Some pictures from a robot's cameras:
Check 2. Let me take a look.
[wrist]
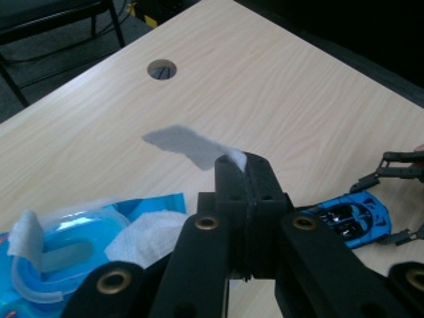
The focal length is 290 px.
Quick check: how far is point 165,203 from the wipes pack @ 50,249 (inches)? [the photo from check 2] 4.6in
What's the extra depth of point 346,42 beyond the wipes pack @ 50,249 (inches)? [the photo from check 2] 16.3in
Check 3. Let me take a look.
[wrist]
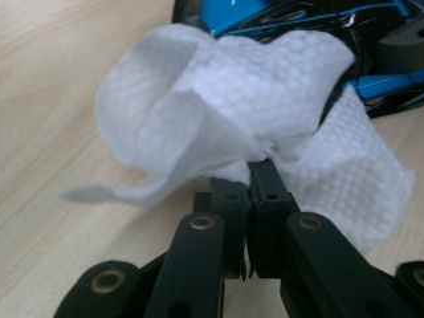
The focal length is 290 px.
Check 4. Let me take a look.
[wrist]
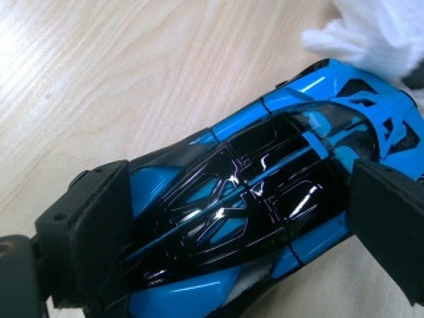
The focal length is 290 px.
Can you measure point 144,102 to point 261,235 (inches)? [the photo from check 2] 15.7in
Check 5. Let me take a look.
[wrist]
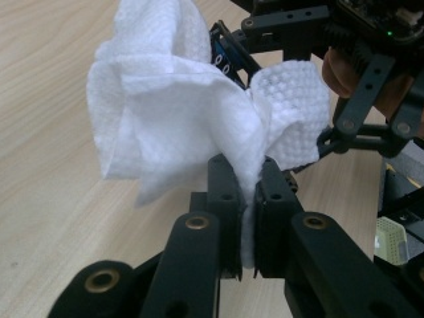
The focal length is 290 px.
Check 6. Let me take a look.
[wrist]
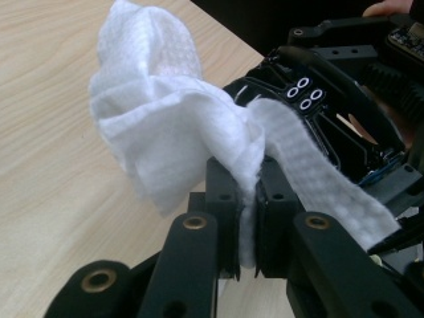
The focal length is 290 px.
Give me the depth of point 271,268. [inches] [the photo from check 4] 3.7in
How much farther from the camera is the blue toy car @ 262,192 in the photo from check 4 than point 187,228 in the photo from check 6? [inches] 1.1in
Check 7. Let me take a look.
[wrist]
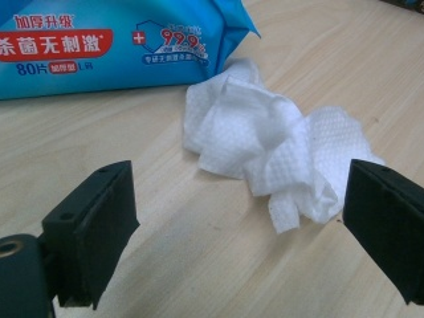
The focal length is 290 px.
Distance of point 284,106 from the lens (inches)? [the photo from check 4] 4.7in
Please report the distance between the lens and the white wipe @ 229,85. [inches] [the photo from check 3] 2.9in
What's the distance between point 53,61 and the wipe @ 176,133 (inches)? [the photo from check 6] 8.7in
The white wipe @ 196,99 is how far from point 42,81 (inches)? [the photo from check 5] 8.0in
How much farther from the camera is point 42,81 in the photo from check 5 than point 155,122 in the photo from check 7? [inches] 2.6in
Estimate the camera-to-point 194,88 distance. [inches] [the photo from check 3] 2.9in
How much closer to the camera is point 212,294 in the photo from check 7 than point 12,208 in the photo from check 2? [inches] 8.4in
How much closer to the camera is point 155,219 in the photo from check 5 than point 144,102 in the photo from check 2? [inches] 9.3in
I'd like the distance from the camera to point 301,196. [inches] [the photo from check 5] 10.6in
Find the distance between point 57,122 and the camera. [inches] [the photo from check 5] 8.8in
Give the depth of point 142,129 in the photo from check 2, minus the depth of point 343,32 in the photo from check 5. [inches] 10.5in
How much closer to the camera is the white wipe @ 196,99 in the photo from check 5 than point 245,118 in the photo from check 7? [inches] 2.5in
